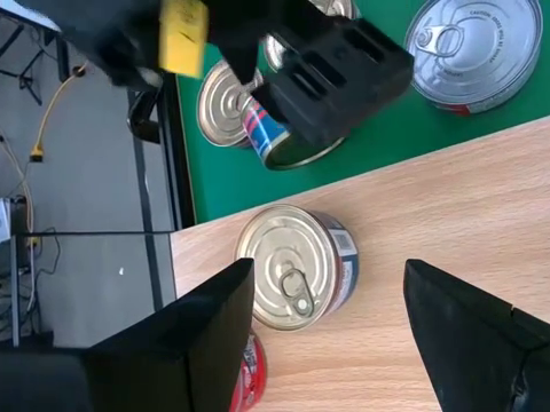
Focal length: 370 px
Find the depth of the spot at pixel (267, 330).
approximately 30.7 cm
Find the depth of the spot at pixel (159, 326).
approximately 6.5 cm
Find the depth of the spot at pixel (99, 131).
approximately 224.2 cm
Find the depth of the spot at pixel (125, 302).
approximately 200.5 cm
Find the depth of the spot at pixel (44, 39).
approximately 272.3 cm
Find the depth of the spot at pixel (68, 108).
approximately 247.2 cm
